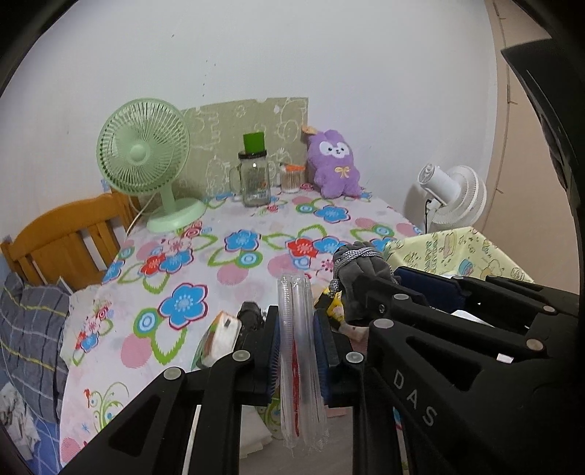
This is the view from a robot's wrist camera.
farther of point [405, 250] and point [465, 269] ... point [465, 269]
range point [405, 250] to point [458, 253] ... 5.3 inches
point [421, 88] distance from viewpoint ... 22.5 inches
range to point [458, 253] ... 11.5 inches
distance camera to point [294, 104] ... 21.7 inches
point [222, 292] camera depth ... 12.7 inches
lens-to-point [218, 262] distance ... 15.1 inches
